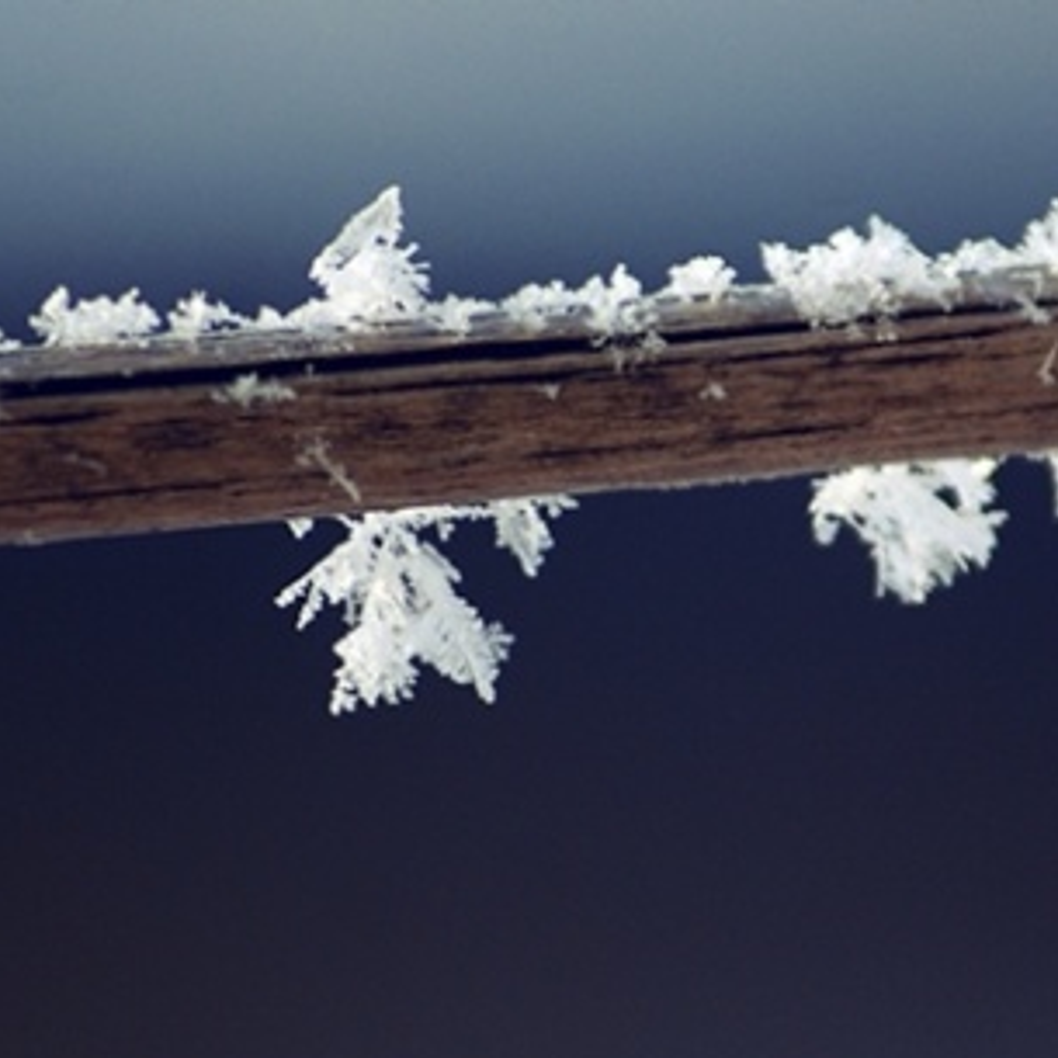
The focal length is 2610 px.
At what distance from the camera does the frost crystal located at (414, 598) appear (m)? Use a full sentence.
From the lens, the frost crystal located at (414, 598) is about 0.149 metres away.
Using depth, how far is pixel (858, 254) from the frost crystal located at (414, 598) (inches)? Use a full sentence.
Taking depth into account, pixel (858, 254) and the frost crystal located at (414, 598) are 1.4 inches apart.
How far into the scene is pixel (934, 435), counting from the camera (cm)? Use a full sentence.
The range from the camera to pixel (934, 435) is 13.4 centimetres.
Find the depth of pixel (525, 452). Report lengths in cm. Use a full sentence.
The distance from the camera to pixel (525, 452) is 13.2 centimetres.
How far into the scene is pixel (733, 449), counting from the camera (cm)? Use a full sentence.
The camera is separated from pixel (733, 449) by 13.2 centimetres.
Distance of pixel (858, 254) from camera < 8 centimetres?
no
